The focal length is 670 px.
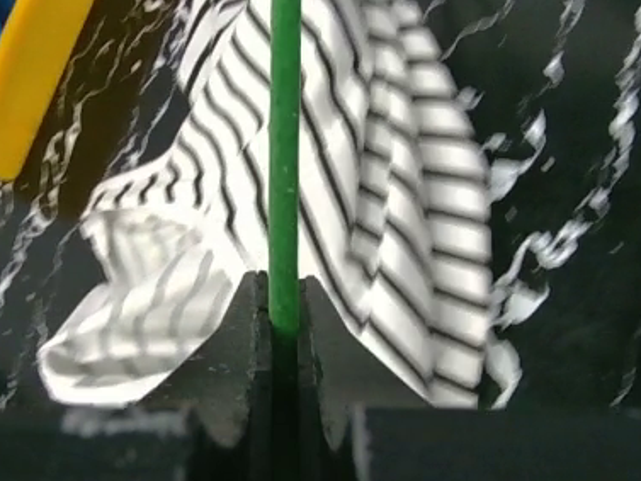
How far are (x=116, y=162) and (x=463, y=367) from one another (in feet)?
0.884

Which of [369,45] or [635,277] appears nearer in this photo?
[635,277]

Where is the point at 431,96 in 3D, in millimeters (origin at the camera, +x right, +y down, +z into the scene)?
(54, -72, 329)

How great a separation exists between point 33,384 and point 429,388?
271 mm

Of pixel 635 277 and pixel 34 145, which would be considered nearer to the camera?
pixel 635 277

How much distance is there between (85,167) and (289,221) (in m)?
0.379

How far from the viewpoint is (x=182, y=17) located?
448 mm

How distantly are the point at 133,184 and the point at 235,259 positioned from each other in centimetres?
12.1

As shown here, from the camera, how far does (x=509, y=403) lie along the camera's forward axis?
306mm

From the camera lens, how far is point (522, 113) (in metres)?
0.332

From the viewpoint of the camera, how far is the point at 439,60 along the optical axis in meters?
0.352

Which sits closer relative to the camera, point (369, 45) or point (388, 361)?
point (388, 361)

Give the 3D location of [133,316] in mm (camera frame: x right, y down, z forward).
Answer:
(-92, 37, 324)

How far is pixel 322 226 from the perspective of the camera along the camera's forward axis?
12.51 inches

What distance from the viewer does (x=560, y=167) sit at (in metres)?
0.318

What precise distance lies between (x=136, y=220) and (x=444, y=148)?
198 mm

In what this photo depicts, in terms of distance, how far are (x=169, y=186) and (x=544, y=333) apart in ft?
0.707

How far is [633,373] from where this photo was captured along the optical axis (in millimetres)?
288

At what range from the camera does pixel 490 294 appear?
320 millimetres

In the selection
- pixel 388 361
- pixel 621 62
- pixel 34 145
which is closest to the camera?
pixel 388 361

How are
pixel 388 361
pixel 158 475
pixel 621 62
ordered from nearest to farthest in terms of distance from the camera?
pixel 158 475 < pixel 388 361 < pixel 621 62

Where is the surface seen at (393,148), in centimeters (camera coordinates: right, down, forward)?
(3.4, -4.4, 31.7)

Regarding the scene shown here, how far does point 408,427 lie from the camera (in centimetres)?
3.8
